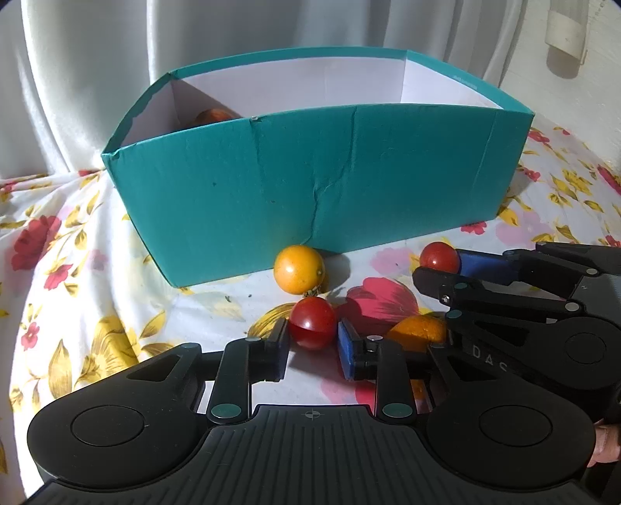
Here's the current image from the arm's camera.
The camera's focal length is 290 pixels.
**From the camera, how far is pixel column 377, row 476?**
4 centimetres.

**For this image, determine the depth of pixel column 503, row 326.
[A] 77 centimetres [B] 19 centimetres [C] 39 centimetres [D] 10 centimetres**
[D]

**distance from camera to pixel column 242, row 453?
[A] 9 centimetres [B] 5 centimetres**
[B]

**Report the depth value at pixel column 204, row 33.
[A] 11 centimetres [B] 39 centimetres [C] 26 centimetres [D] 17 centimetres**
[C]

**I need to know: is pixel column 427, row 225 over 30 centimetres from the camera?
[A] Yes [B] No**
[B]

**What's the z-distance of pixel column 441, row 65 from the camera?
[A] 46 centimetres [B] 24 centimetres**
[B]

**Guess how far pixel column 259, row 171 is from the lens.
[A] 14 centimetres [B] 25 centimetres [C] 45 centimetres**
[A]

